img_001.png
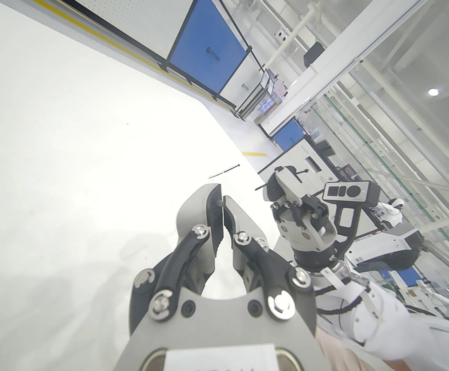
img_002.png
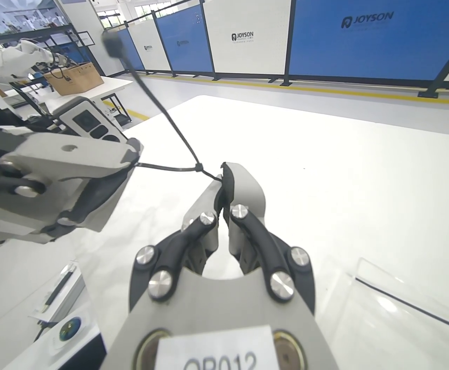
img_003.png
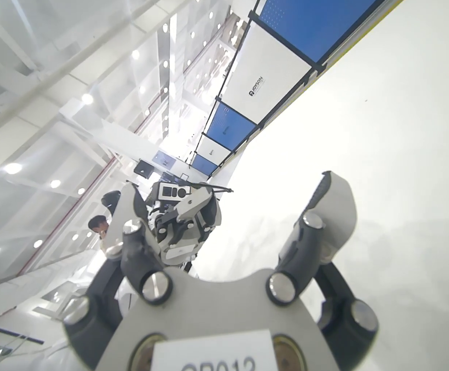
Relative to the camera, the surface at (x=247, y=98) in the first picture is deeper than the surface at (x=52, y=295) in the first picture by 332.4 centimeters.
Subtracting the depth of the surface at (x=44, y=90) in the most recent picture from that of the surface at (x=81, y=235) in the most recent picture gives 253.4 centimeters.
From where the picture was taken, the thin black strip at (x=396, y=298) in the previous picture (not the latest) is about 15.5 centimeters away.
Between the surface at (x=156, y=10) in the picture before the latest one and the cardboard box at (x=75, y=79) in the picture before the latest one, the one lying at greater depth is the surface at (x=156, y=10) in the picture before the latest one.
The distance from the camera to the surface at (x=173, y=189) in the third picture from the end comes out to 26.2 centimeters.
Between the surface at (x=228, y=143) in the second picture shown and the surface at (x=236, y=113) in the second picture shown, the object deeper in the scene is the surface at (x=236, y=113) in the second picture shown.
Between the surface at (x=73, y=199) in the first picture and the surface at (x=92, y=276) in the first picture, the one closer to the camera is the surface at (x=92, y=276) in the first picture.
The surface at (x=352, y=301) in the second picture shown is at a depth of 16.0 centimeters.
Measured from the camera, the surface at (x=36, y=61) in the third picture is 363.8 centimeters away.
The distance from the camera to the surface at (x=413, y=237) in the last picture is 12.0 centimeters.
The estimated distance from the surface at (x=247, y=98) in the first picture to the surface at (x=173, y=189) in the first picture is 386.5 centimeters.
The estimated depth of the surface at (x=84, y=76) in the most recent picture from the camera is 426.6 centimeters.
